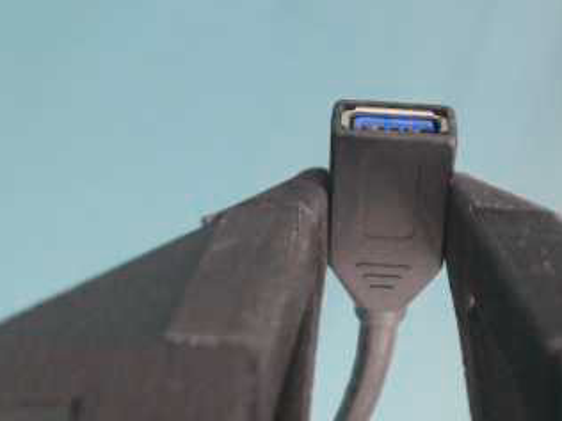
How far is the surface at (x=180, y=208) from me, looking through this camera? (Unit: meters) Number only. 0.347
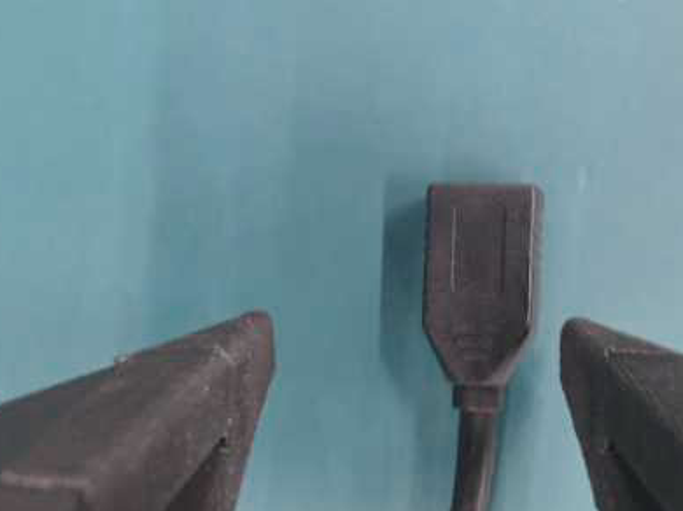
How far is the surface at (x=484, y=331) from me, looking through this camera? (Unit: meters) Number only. 0.162
